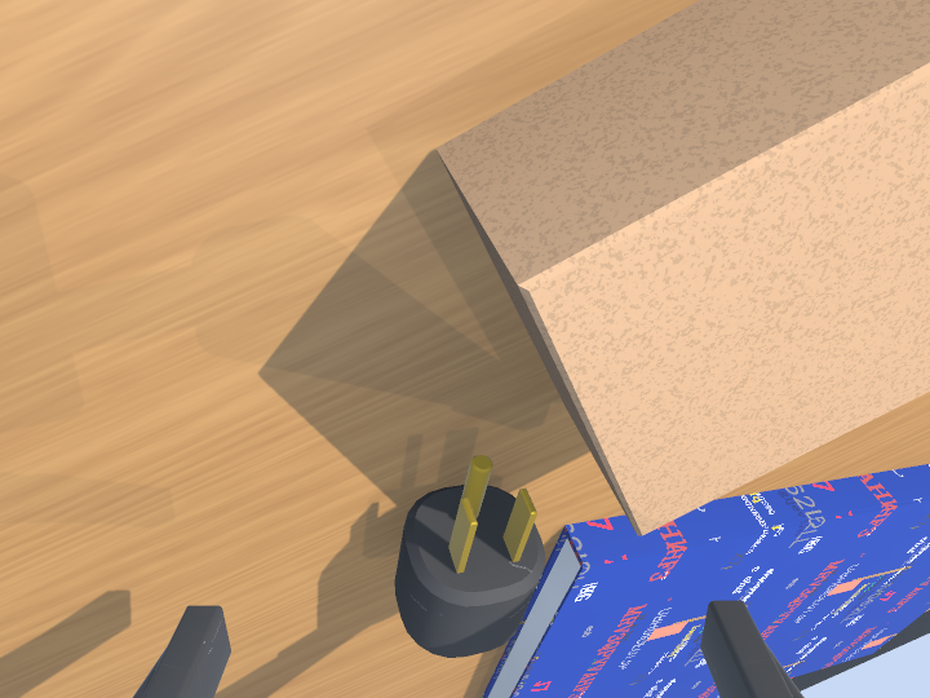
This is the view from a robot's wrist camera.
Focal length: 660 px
To grasp the box at pixel (720, 237), the jaws have to slide right.
The forward offset of the book at pixel (752, 548) from the gripper's fingertips along the gripper's pointing direction is 76 mm.
The distance from the fingertips to the charger at pixel (475, 586) is 20 mm.
For the TCP to aim directly at the surface at (568, 672), the required in-plane correction is 37 mm right and 107 mm down.
In its own frame, the gripper should go toward the surface at (158, 259) by 45 mm left and 65 mm up.
The axial distance from the jaws to the surface at (568, 672) is 78 mm.
To be in line with the book at pixel (752, 548), the fingertips should slide 90 mm right.
